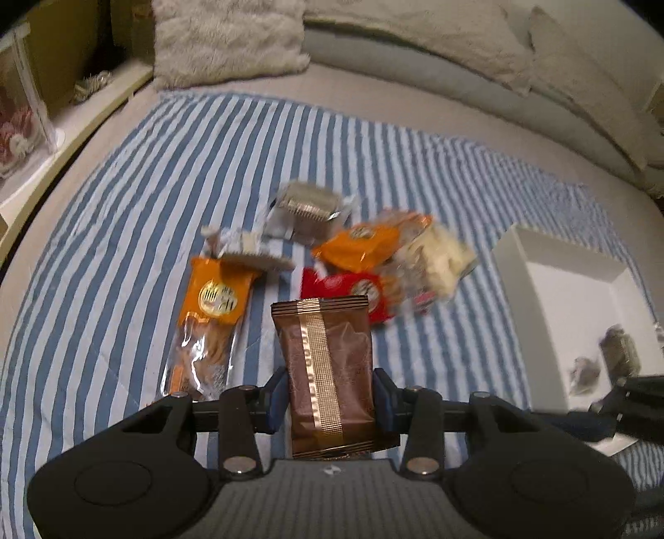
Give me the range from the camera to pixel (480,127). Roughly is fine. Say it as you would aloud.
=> Sixty-one centimetres
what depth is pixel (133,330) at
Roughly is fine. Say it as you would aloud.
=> Twenty centimetres
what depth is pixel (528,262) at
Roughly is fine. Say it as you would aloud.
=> Thirty-six centimetres
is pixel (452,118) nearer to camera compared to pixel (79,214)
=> No
